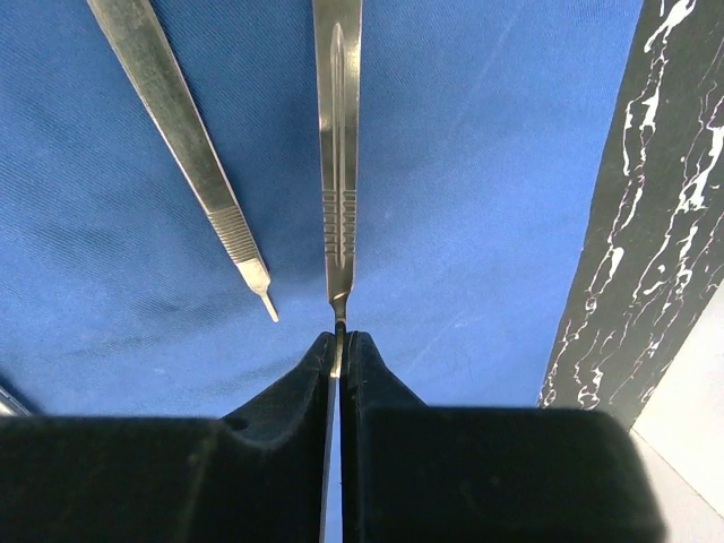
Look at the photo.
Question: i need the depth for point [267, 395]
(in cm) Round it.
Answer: 8 cm

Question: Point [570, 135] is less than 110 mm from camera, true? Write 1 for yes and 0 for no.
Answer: 0

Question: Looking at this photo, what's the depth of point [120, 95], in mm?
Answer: 99 mm

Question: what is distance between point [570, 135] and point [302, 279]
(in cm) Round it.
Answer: 12 cm

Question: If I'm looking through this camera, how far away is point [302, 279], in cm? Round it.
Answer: 16 cm

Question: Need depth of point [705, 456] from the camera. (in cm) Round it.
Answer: 52 cm

